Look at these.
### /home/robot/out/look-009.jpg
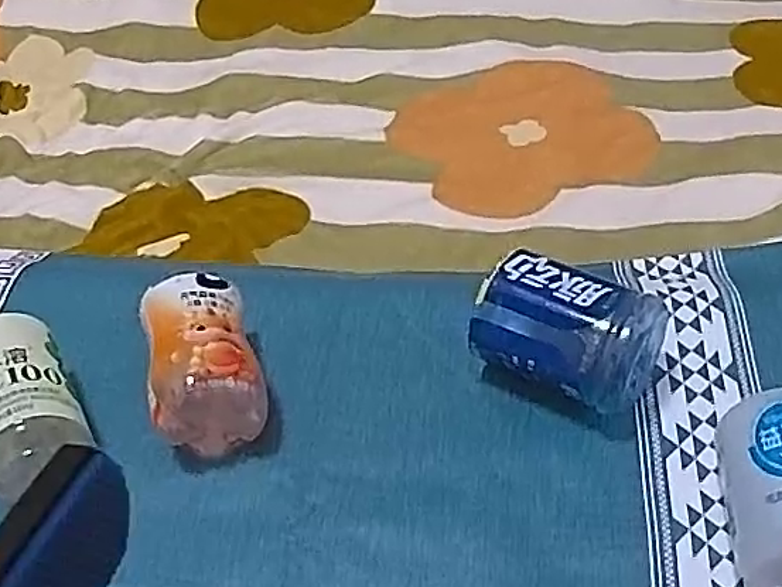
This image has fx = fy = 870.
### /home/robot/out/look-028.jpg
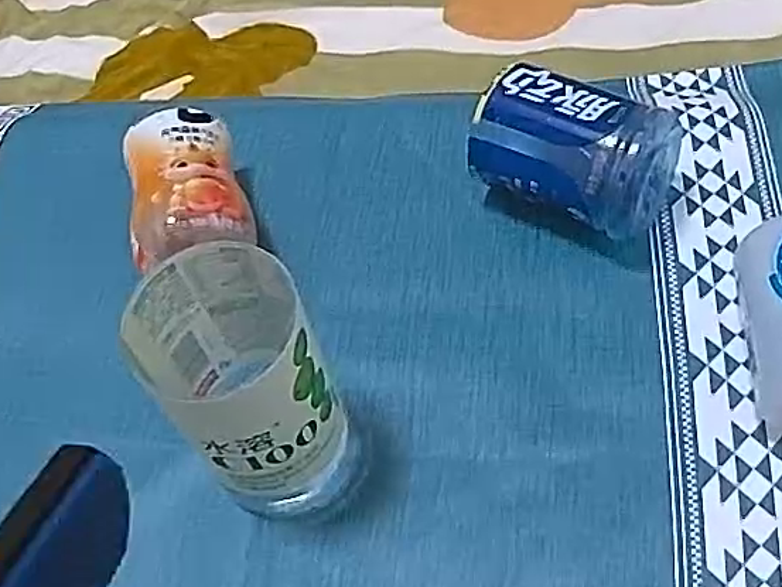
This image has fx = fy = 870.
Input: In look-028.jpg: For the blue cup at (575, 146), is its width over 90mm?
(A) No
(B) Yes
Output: A
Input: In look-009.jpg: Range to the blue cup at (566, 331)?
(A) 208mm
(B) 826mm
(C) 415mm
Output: C
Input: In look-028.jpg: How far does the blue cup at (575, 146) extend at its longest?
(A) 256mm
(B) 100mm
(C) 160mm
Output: B
